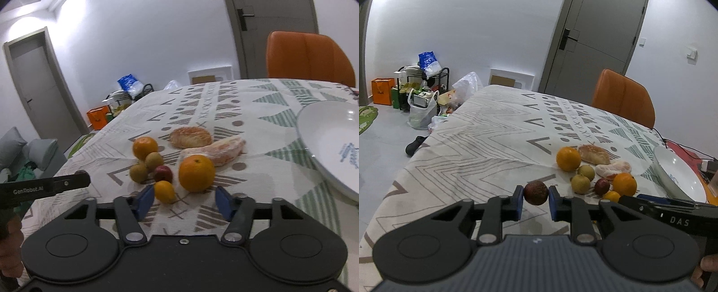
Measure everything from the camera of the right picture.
Does the camera see point [478, 142] at a greater distance than the orange chair located at [624, 96]? no
I'd like the distance from the camera to point [451, 281]. [cm] Leave out the unit. 3.4
i need the depth for the dark red-brown round fruit located at [535, 192]
[cm] Leave out the unit. 13.3
Distance from camera: which is greater, the patterned tablecloth located at [485, 139] or the plate located at [677, 175]? plate
Of the small red fruit located at [602, 187] and the rack located at [424, 90], which is a longer way from the camera? rack
Estimate the distance from the camera to point [562, 208]. [cm] Leave out the unit. 9.9
Estimate how far from the lens point [532, 168] is. [cm] Leave out the unit. 23.7
Please report the distance between the lens and point [665, 215]. [cm] Leave out the unit. 12.1
